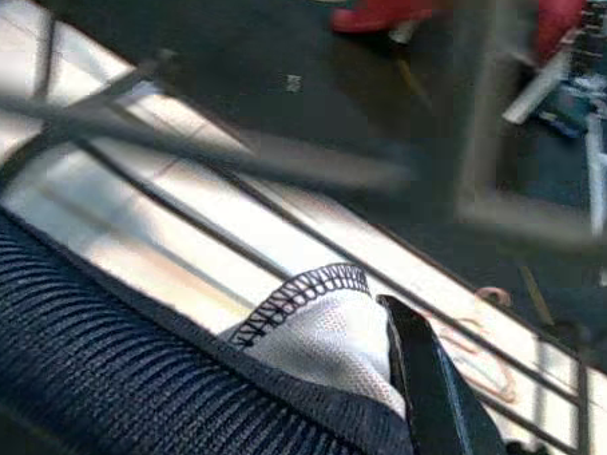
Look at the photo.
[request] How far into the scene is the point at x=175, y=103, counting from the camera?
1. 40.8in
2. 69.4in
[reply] 1. 40.8in
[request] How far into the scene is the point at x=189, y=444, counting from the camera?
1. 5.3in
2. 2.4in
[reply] 2. 2.4in
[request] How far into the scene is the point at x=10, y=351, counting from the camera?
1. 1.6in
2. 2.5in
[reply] 2. 2.5in
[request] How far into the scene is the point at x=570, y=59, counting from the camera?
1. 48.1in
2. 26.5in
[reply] 1. 48.1in
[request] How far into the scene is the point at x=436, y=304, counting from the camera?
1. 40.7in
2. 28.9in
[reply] 1. 40.7in
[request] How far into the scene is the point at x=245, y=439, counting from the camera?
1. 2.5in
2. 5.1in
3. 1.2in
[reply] 1. 2.5in
